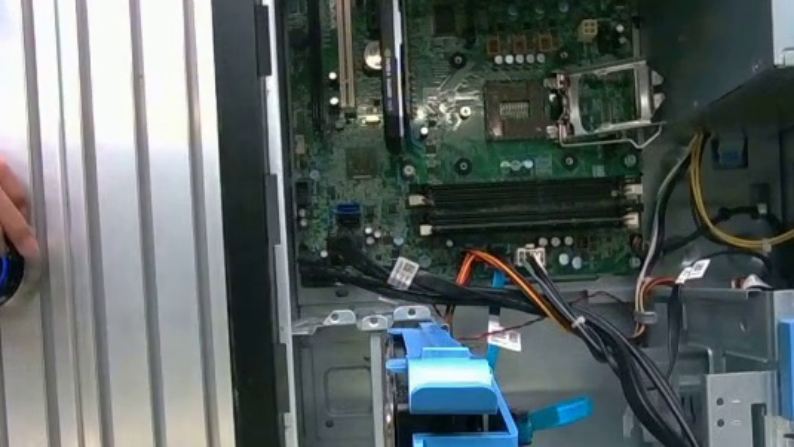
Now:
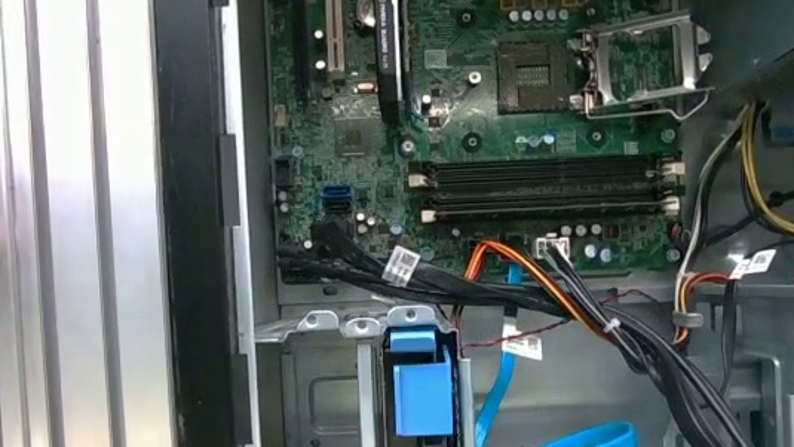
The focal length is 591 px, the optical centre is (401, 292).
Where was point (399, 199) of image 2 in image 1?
[401, 215]
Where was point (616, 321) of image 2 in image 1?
[582, 318]
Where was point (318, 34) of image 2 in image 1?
[332, 76]
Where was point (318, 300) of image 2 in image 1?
[331, 301]
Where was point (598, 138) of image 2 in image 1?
[571, 163]
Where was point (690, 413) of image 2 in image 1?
[638, 393]
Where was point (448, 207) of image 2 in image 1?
[443, 222]
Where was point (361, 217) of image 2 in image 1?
[369, 231]
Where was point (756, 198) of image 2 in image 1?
[702, 214]
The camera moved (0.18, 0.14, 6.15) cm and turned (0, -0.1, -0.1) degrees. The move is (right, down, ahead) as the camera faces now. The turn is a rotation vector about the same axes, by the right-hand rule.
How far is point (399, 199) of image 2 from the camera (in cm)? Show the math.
In image 1: (401, 215)
Lens distortion: small
Without the rotation = (401, 215) rotated by (0, 0.1, 0.1) degrees = (402, 215)
Parallax in y = 215 - 199 = 16 px
Pixels from centre = 215 - 292 = -77 px
Depth = (focal length · move down - pixels from centre · move ahead) / parallax = (591 · 0.14 - (-77) · 6.15) / 16 = (82.74 - (-473.55)) / 16 = 556.29 / 16 = 34.8 cm
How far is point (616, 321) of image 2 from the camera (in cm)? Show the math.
In image 1: (582, 318)
Lens distortion: small
Without the rotation = (582, 318) rotated by (0, 0.1, 0.1) degrees = (583, 318)
Parallax in x = 583 - 616 = -33 px
Pixels from centre = 583 - 401 = 182 px
Depth = (focal length · move right - pixels from centre · move ahead) / parallax = (591 · 0.18 - 182 · 6.15) / (-33) = (106.38 - 1119.3) / (-33) = -1012.92 / (-33) = 30.7 cm
